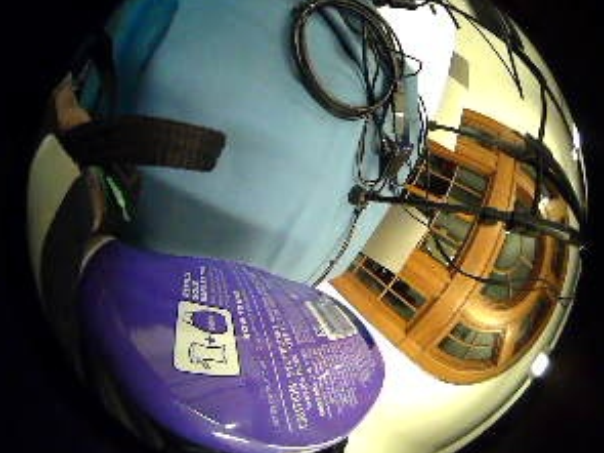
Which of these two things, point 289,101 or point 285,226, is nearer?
point 289,101

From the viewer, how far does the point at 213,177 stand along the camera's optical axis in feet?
0.385

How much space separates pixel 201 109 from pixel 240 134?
3.8cm

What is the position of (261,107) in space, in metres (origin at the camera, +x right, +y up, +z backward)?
(-0.035, 0.099, -0.105)

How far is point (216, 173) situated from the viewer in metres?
0.117

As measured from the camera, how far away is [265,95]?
0.099 metres

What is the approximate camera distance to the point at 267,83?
9.3 cm

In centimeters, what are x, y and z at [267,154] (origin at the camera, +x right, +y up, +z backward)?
(-3.3, 6.6, -13.2)

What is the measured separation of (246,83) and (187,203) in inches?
4.42

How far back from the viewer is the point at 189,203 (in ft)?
0.380

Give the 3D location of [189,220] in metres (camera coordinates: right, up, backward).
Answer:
(-0.103, 0.004, -0.123)

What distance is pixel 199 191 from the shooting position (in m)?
0.116

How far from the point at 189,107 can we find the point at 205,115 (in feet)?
0.049

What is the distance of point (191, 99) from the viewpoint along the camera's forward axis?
2.87 inches

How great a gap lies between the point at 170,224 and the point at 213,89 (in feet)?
0.391

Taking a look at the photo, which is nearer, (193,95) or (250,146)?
(193,95)

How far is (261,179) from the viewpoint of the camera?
0.142m

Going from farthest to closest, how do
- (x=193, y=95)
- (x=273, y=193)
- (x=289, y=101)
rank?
(x=273, y=193) → (x=289, y=101) → (x=193, y=95)

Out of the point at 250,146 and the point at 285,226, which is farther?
the point at 285,226

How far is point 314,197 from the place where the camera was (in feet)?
0.627

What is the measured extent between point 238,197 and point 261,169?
35 millimetres

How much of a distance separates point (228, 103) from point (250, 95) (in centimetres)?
2.0

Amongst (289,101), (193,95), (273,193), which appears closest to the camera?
(193,95)
